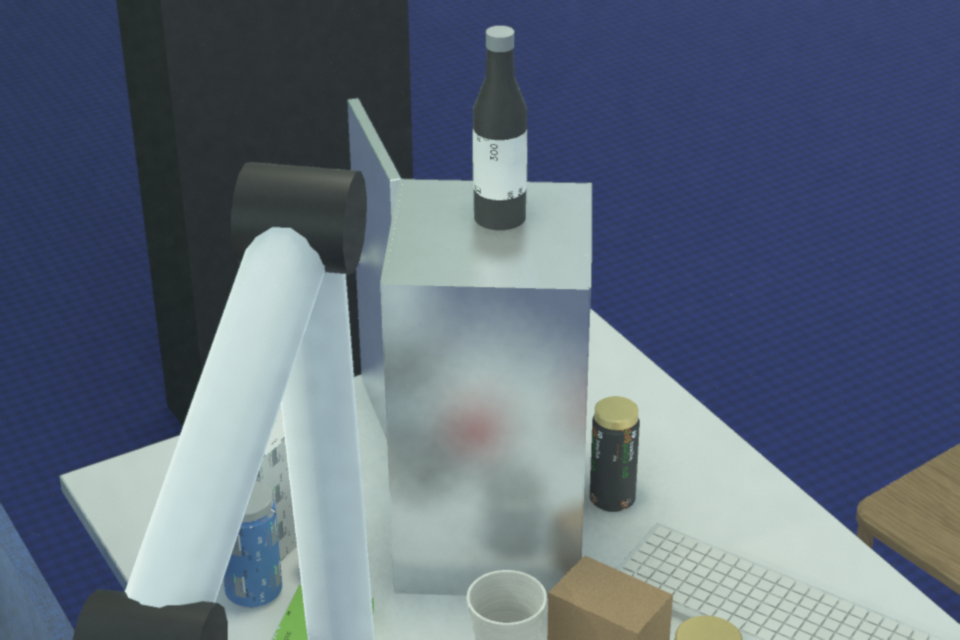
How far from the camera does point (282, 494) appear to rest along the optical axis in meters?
2.212

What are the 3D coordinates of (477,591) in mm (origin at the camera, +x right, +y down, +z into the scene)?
(-3, 313, 2092)

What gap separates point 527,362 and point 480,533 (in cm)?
25.5

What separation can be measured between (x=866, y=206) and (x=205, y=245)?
195.1 cm

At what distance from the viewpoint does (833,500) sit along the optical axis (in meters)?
3.733

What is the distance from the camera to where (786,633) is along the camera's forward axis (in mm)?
2122

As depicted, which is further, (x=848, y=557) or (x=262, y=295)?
(x=848, y=557)

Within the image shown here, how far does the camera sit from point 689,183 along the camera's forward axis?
4.837 m

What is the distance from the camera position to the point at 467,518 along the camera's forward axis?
2.136 m

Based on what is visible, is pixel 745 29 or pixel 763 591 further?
pixel 745 29

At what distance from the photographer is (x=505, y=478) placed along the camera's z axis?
209.9 cm

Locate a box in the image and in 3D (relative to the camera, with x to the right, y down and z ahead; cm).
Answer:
[607, 606], at (14.6, 32.8, 207.7)

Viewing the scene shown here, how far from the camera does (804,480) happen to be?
3.788 m

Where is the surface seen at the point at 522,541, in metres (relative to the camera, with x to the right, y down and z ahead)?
(0.050, 0.263, 2.151)

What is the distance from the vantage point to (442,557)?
2172 mm

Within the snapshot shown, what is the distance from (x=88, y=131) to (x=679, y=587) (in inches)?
130.53

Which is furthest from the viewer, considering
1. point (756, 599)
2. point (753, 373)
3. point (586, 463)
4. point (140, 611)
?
point (753, 373)

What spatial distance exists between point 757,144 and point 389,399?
314.9 centimetres
